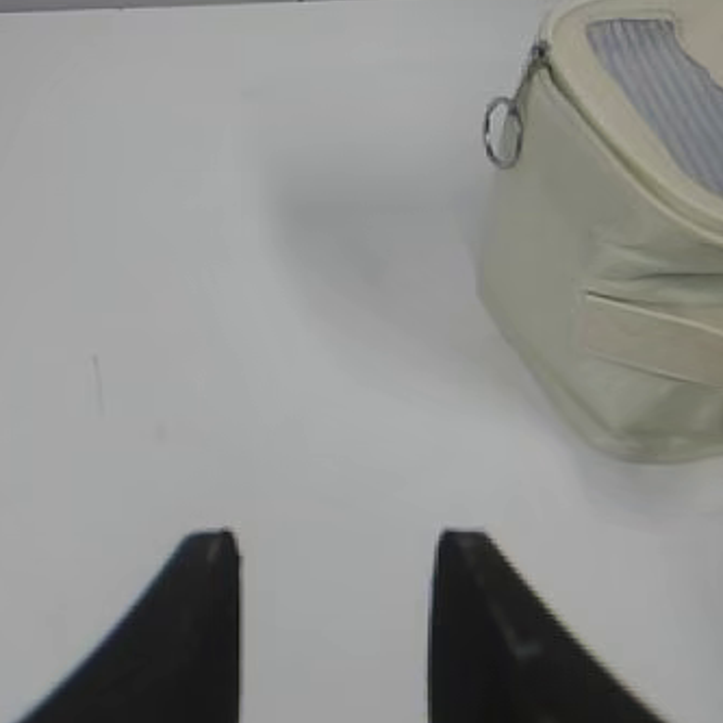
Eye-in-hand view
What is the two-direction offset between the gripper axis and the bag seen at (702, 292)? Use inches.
right: 5.2 in; down: 2.0 in
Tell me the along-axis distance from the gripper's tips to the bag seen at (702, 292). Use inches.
9.9 in
